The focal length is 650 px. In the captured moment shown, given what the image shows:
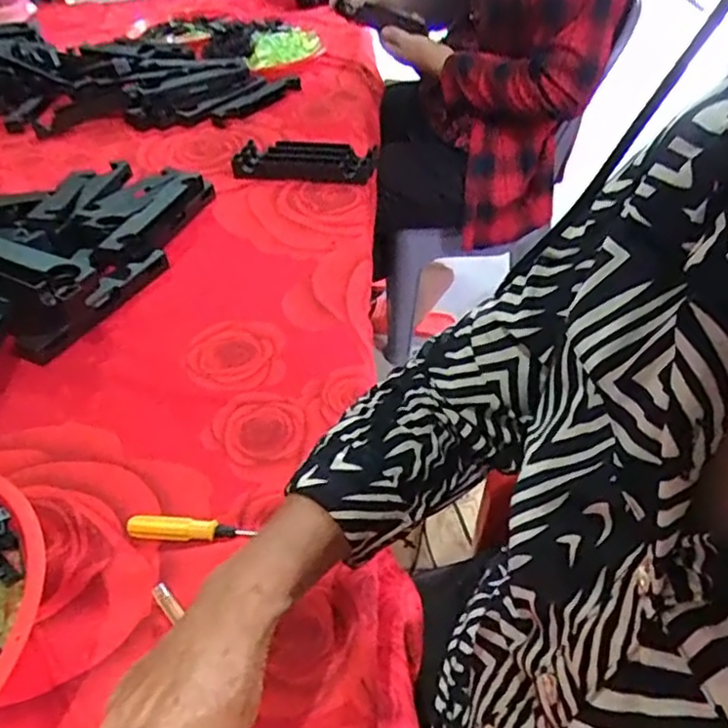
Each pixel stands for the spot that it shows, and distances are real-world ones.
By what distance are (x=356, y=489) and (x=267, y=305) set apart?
38.9 cm

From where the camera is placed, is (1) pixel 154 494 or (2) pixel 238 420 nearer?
(1) pixel 154 494

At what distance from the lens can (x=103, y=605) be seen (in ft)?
1.446

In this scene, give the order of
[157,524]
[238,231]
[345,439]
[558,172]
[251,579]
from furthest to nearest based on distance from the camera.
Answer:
[558,172]
[238,231]
[157,524]
[345,439]
[251,579]

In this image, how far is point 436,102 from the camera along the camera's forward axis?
112.1 centimetres

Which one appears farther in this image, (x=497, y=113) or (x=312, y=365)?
(x=497, y=113)

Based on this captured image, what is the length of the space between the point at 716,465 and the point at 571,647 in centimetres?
10.6

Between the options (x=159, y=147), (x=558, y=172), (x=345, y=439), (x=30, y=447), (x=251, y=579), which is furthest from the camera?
(x=558, y=172)

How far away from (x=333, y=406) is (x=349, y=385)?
3.4cm

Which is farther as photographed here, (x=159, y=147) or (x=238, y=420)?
(x=159, y=147)

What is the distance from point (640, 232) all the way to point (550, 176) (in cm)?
91.1

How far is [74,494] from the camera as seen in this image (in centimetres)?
53.0

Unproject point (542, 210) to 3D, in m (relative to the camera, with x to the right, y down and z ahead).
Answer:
(0.314, -0.271, 1.144)

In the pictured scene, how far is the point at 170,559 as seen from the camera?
471 mm

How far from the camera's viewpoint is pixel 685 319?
203 mm

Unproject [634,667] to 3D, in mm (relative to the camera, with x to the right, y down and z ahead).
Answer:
(92, 103, 220)

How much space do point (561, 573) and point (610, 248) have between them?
0.471ft

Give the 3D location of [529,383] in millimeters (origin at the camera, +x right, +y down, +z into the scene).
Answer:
(95, 11, 371)

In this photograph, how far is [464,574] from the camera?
562mm

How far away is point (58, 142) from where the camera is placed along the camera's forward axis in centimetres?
103.4

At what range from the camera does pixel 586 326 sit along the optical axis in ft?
0.966

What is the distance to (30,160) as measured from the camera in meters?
0.994

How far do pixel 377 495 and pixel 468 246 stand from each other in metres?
0.884
